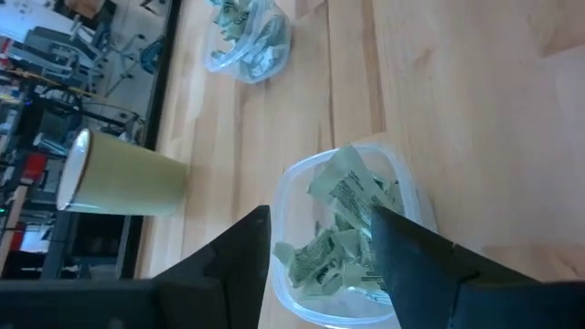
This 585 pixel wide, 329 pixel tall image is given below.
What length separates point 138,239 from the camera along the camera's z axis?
0.45 meters

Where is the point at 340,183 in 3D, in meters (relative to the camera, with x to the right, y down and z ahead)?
(0.021, 0.007, 0.140)

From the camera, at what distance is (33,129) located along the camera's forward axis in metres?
2.61

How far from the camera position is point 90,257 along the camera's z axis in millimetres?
2250

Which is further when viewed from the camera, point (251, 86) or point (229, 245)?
point (251, 86)

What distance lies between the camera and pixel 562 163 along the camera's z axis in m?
0.14

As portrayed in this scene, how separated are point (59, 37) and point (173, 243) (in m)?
4.55

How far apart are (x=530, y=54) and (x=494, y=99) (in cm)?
2.8

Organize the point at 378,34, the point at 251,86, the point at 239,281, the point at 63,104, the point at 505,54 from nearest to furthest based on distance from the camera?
the point at 239,281
the point at 505,54
the point at 378,34
the point at 251,86
the point at 63,104

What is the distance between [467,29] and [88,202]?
37.5 centimetres

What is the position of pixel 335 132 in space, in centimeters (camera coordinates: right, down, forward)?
(3.2, -2.8, 23.6)

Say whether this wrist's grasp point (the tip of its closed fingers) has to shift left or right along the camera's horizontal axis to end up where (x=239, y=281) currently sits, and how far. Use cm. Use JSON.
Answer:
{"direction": "left", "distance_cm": 2.3}

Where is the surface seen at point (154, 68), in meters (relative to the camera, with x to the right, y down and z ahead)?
(-0.270, -0.191, 0.566)

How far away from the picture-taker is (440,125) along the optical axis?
18.0 centimetres

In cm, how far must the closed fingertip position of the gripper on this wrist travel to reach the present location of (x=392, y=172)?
5.0

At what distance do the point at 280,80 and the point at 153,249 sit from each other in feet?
0.96

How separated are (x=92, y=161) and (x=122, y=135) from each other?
3.30 metres

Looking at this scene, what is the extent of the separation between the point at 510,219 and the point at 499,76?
0.261ft

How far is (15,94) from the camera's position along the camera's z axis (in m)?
2.43

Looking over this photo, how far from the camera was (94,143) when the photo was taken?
314 millimetres

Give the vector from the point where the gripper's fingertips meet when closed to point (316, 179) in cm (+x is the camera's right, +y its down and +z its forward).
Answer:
(0.0, -1.3, 3.4)

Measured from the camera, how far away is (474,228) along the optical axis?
154 millimetres

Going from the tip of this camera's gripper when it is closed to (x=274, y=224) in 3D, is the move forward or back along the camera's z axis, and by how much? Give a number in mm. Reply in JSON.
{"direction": "forward", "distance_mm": 64}

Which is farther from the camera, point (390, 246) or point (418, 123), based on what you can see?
point (418, 123)

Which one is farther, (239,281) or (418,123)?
(418,123)

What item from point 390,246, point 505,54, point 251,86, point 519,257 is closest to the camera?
point 390,246

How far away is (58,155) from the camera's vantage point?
3.17 metres
